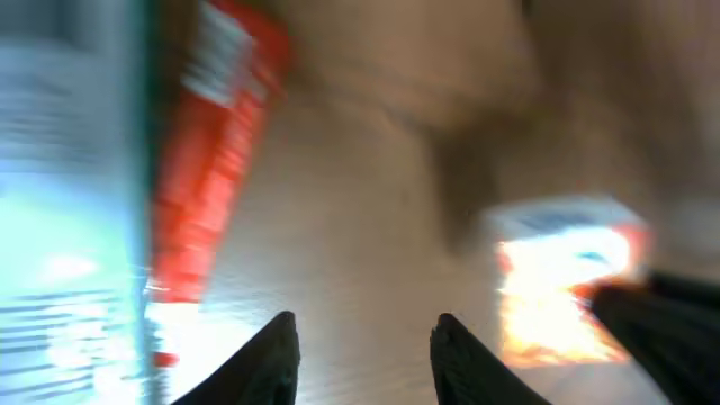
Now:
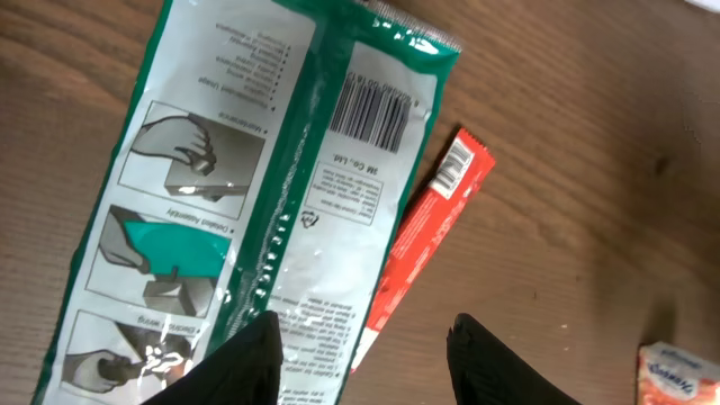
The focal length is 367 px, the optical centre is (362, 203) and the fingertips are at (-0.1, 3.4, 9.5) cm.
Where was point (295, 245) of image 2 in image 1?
out of view
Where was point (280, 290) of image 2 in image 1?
out of view
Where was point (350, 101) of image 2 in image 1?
out of view
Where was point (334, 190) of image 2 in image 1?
out of view
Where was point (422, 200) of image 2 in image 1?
[182, 116]
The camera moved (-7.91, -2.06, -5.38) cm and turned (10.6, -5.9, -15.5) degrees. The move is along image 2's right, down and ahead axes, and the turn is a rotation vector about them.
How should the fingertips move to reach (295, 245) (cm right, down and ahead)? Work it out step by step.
Same point in image 1: out of view, so can't triangulate
Estimated depth ≈ 17.6 cm
Right of the camera = (x − centre x) × depth ÷ focal length = (295 − 362) × 17.6 ÷ 367 = -3.2 cm
Down from the camera = (y − centre y) × depth ÷ focal length = (245 − 203) × 17.6 ÷ 367 = 2.0 cm
Offset = (right, down, depth) − fingertips = (-3.2, 2.0, 17.6) − (-0.1, 3.4, 9.5) = (-3.1, -1.4, 8.1) cm
Between the fingers? no
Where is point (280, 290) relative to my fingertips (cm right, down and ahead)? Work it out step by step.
Same point in image 1: out of view, so can't triangulate
Estimated depth ≈ 17.6 cm
Right of the camera = (x − centre x) × depth ÷ focal length = (280 − 362) × 17.6 ÷ 367 = -3.9 cm
Down from the camera = (y − centre y) × depth ÷ focal length = (290 − 203) × 17.6 ÷ 367 = 4.2 cm
Offset = (right, down, depth) − fingertips = (-3.9, 4.2, 17.6) − (-0.1, 3.4, 9.5) = (-3.8, 0.8, 8.1) cm
Between the fingers? no
